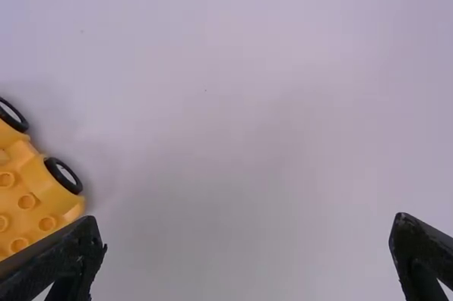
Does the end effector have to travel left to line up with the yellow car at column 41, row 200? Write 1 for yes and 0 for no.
1
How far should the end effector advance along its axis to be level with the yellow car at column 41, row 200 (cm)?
roughly 5.3cm
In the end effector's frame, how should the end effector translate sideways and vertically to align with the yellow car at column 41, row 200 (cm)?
left by 10.9cm; down by 3.4cm
